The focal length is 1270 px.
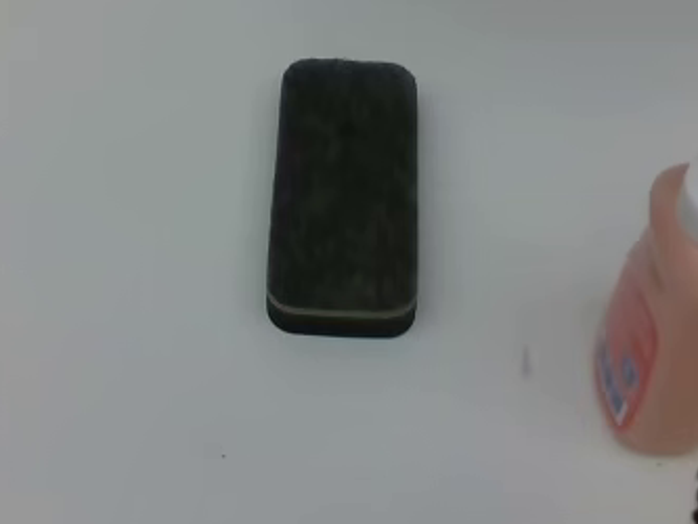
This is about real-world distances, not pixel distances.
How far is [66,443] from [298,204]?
96mm

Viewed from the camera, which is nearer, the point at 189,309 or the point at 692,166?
the point at 692,166

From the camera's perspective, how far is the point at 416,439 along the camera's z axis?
351 millimetres

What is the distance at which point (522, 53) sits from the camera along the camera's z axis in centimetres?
42.8

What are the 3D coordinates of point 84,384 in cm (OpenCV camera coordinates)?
(-7.4, 3.5, 35.6)

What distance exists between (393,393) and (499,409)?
2.9 cm

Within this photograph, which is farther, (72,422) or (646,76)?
(646,76)

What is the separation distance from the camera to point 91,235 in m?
0.383

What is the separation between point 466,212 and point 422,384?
0.061 metres

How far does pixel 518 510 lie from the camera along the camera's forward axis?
0.342 meters

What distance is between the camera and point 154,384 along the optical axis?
35.7 centimetres

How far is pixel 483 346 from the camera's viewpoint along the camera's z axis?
0.368m

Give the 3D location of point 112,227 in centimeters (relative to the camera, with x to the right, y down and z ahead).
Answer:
(-7.2, -1.0, 38.5)

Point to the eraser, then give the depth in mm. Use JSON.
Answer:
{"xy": [346, 195], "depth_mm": 379}

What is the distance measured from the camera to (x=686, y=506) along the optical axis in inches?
13.56

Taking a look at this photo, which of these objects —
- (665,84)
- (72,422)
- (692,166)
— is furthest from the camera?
(665,84)

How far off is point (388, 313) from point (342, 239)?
0.088 ft

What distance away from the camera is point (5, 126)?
1.329 feet
